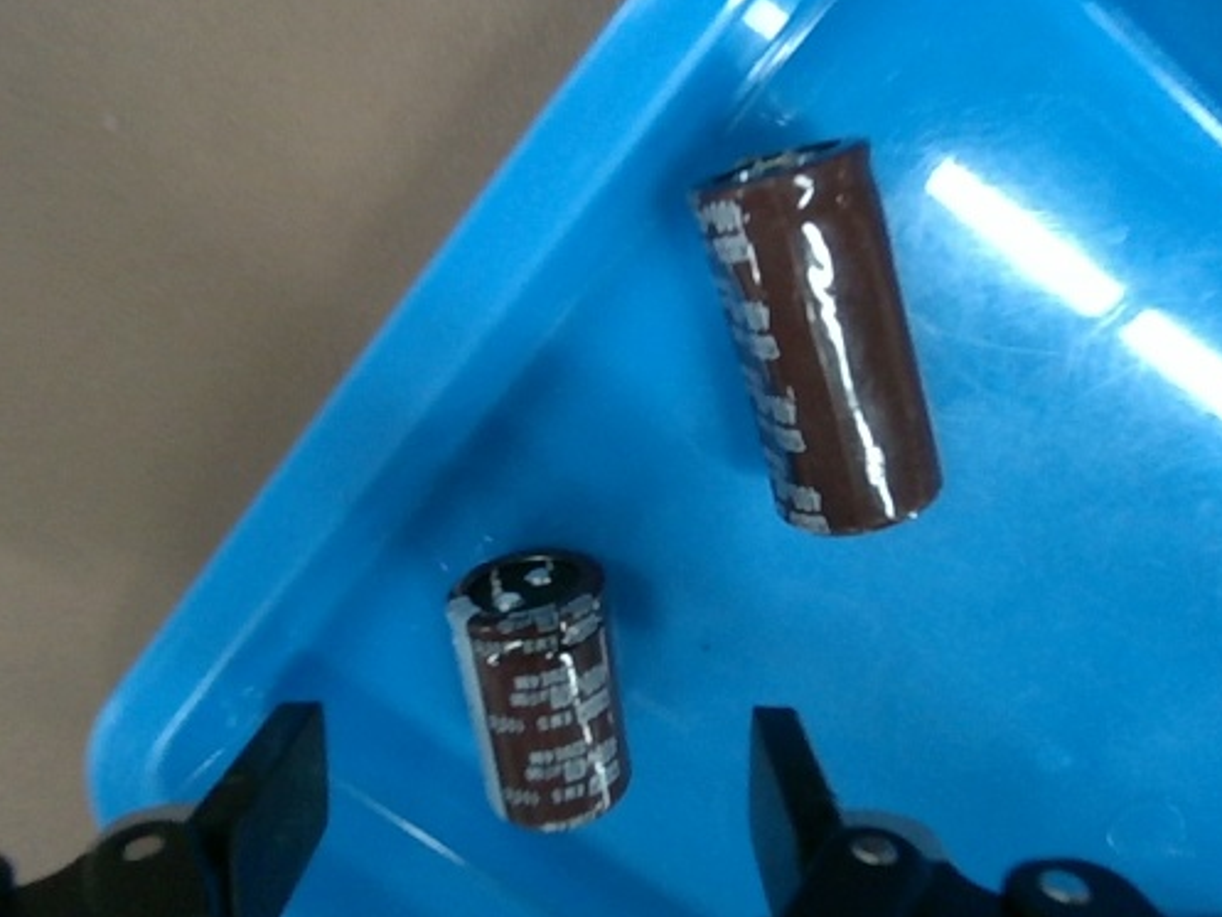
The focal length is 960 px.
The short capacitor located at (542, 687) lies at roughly 16.7 cm from the camera.
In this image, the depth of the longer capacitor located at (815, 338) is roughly 14.5 cm.
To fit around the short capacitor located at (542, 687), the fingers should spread 2.7 cm.
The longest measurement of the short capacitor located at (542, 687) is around 5.1 cm.
